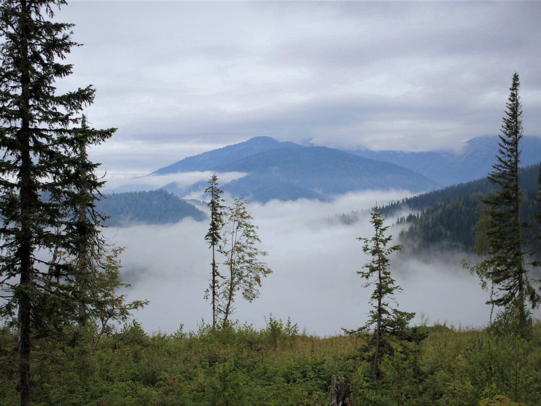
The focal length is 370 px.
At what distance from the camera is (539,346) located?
42.1 feet

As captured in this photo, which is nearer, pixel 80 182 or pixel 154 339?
pixel 80 182

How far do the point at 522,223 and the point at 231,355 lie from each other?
2142 cm

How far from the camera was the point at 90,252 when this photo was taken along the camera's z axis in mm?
9141

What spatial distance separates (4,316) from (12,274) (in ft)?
2.85

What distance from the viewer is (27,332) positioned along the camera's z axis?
8.58 m

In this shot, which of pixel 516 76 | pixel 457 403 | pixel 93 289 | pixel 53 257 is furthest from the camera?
pixel 516 76

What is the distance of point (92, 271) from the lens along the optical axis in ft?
33.2

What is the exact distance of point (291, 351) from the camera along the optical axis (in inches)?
538

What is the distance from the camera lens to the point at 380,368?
29.5 ft

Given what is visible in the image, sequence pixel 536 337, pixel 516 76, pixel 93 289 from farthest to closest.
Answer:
pixel 516 76, pixel 536 337, pixel 93 289

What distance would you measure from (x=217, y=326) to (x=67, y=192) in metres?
10.6

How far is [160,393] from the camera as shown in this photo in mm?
8874

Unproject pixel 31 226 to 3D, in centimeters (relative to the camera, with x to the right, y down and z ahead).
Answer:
(-508, 51, 806)

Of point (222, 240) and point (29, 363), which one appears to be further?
point (222, 240)

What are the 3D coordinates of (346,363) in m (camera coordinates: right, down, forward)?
(2.16, 4.55, 10.59)

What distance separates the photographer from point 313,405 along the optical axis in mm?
8129

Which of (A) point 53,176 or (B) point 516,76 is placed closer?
(A) point 53,176

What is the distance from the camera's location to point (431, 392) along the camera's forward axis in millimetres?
7722

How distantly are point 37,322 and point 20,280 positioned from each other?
40.1 inches

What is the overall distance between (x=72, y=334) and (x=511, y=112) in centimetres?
2736

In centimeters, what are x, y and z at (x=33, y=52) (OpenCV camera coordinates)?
(-532, -338, 852)

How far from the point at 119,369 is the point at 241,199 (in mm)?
20598
